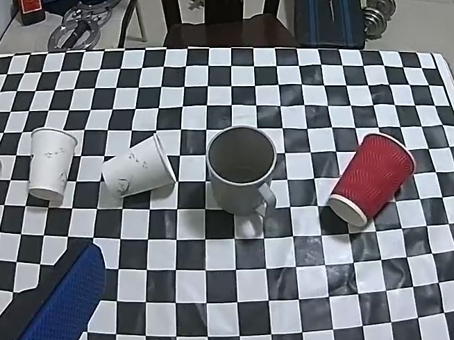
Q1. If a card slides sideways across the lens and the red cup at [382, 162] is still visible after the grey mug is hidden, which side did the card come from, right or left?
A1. Left

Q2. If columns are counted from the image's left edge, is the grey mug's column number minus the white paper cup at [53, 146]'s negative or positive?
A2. Positive

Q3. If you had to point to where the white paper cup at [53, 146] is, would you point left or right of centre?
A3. Left

